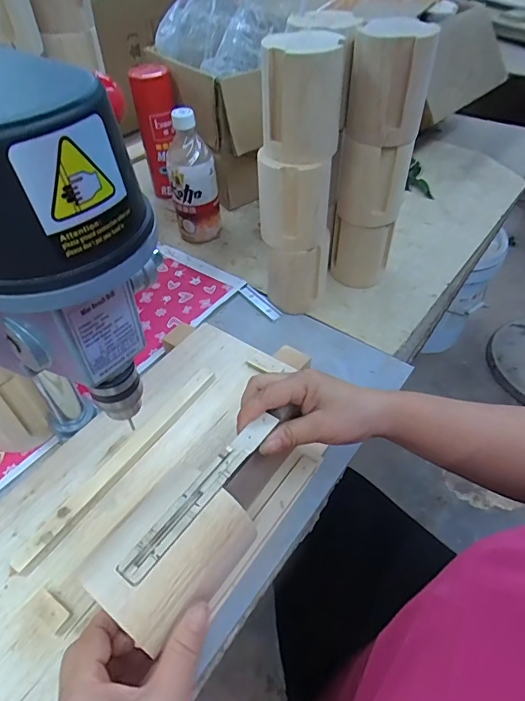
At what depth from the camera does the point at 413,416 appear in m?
0.34

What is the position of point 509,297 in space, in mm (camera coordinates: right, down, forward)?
(894, -191, 1606)

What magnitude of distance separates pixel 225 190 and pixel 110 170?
0.60 m

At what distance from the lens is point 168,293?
63.3cm

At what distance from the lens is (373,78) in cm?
42.9

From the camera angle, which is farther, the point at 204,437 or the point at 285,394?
the point at 204,437

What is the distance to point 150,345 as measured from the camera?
57.2 centimetres

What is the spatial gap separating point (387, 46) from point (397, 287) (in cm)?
29.3

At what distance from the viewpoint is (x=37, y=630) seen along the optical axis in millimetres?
326

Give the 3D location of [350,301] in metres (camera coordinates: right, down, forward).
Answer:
(0.121, -0.067, 0.610)

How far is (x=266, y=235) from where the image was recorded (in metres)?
0.53

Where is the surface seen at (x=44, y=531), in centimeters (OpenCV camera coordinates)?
(-18.1, 15.0, 36.8)

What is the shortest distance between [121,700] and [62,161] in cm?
25.8

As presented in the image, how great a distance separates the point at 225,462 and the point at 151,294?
373mm

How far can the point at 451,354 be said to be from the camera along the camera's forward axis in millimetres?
1402

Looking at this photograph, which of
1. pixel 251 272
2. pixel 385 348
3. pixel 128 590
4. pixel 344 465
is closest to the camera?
pixel 128 590

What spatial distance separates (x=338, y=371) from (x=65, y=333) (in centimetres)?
36.0

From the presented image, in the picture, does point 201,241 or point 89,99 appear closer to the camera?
point 89,99

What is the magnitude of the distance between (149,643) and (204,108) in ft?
2.20

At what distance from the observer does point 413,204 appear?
75.8cm

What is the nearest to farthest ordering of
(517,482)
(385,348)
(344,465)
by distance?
(517,482), (344,465), (385,348)

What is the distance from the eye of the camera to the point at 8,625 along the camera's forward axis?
0.33 meters

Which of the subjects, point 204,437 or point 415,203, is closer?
point 204,437
